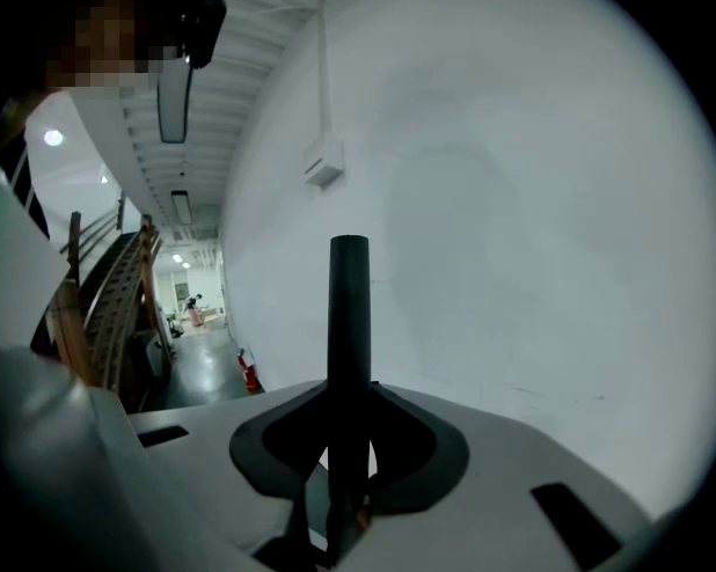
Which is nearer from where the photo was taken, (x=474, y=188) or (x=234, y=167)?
(x=474, y=188)

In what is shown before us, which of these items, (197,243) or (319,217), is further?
(197,243)

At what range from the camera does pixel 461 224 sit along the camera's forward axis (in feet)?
0.624

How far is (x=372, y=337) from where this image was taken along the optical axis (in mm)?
318

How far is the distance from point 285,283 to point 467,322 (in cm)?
54.3

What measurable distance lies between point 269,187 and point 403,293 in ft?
2.276

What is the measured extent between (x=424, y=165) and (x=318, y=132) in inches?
13.07

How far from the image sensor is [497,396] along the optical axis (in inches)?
6.74

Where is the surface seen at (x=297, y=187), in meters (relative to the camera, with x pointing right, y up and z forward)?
(-0.174, 0.287, 0.451)

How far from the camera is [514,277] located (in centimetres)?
15.6

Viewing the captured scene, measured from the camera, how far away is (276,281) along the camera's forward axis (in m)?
0.639

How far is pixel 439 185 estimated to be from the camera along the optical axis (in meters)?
0.200

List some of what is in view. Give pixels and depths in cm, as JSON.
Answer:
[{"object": "nozzle", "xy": [349, 328], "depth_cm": 9.0}]

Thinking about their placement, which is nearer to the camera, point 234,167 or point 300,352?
point 300,352

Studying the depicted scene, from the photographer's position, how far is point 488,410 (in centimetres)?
17.9

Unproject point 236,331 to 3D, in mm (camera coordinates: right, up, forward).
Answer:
(-1637, -614, 2034)

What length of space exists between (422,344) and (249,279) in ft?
3.576

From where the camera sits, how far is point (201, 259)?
11.684 ft
